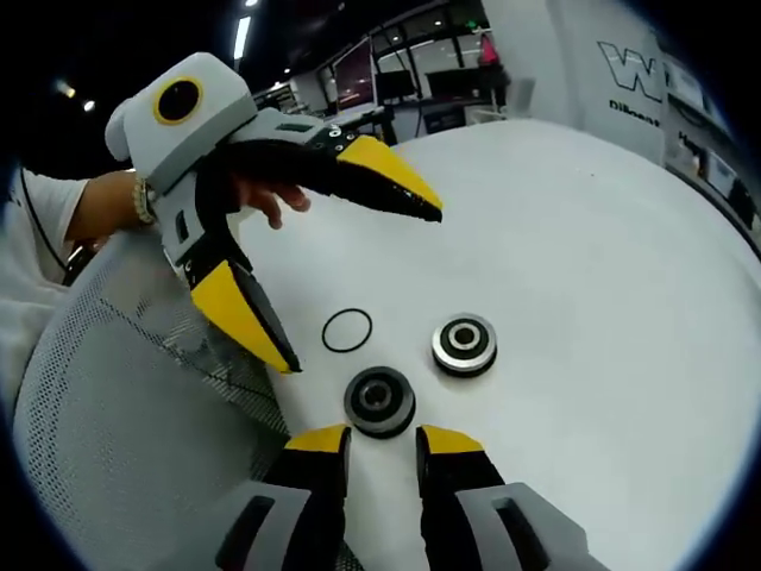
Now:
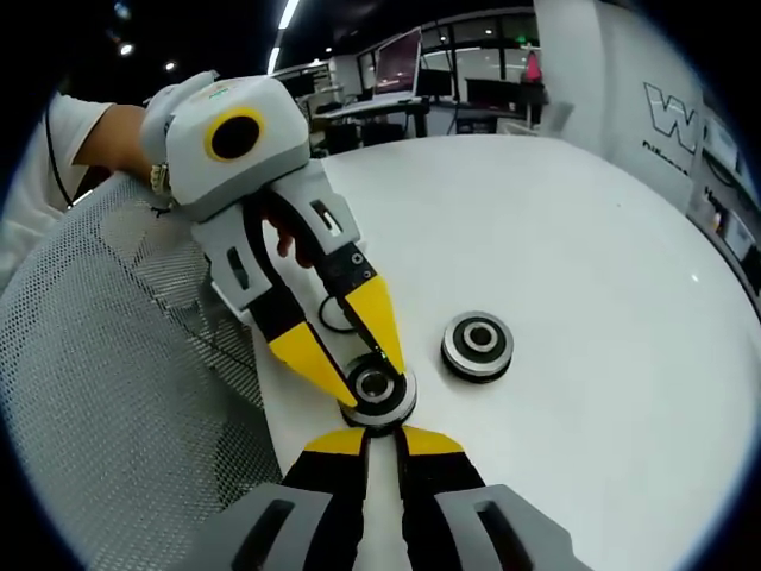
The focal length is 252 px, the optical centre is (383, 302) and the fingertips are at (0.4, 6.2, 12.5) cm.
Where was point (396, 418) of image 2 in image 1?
[401, 421]
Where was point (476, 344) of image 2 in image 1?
[461, 343]
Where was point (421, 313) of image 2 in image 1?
[409, 327]
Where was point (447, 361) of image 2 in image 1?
[438, 362]
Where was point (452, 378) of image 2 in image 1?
[445, 377]
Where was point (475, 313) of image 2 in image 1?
[457, 315]
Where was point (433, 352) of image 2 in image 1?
[426, 357]
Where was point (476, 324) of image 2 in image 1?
[459, 325]
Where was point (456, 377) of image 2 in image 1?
[447, 376]
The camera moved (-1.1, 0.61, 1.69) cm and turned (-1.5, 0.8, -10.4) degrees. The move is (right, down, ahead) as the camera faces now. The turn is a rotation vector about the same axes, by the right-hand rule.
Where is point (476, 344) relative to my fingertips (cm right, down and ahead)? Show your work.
Match in image 1: (461, 343)
Lens distortion: too large to triangulate
Depth ≈ 13.5 cm
Right of the camera ≈ 5.2 cm
Down from the camera ≈ 2.4 cm
From the fingertips = (right, down, depth) - fingertips = (5.2, 2.4, 13.5) - (0.4, 6.2, 12.5) = (4.8, -3.8, 1.0) cm
Would closing now pinch that exact spot? no
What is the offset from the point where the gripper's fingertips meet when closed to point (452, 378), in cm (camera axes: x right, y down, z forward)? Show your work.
Match in image 1: (445, 377)
Lens distortion: small
Without the rotation = (445, 377) rotated by (1.5, -0.8, 10.4) degrees = (427, 379)
Parallax in x = 427 - 452 = -25 px
Pixels from centre = 427 - 383 = 44 px
Depth = (focal length · move right - pixels from centre · move ahead) / parallax = (252 · (-1.1) - 44 · 1.69) / (-25) = (-277.2 - 74.36) / (-25) = -351.56 / (-25) = 14.1 cm
Right of the camera ≈ 4.0 cm
Down from the camera ≈ 4.5 cm
From the fingertips = (right, down, depth) - fingertips = (4.0, 4.5, 14.1) - (0.4, 6.2, 12.5) = (3.6, -1.7, 1.6) cm
Would closing now pinch that exact spot? maybe
